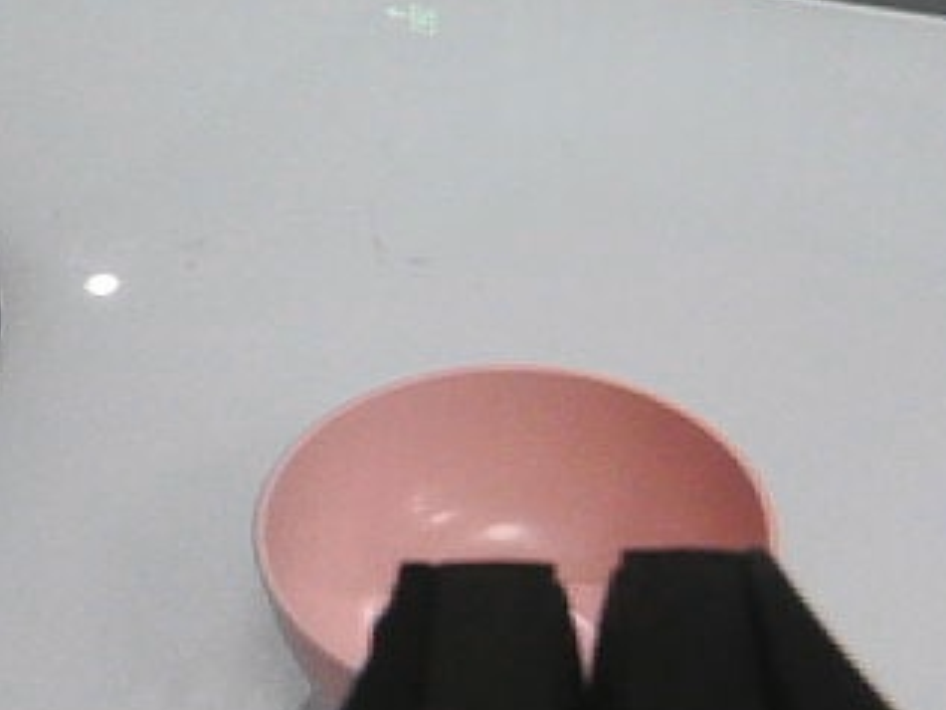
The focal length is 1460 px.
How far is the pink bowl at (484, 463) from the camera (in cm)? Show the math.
Real size ≈ 13.5 cm
Edges: (258, 560), (748, 468)
Size in the image = √((748 - 258)² + (560 - 468)²) = 499 px
Depth = focal length × real size / size in the image = 1460 × 13.5 / 499 = 39.5 cm
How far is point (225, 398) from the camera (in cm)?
51.6
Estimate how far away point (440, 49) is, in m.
0.804
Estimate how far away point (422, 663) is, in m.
0.095
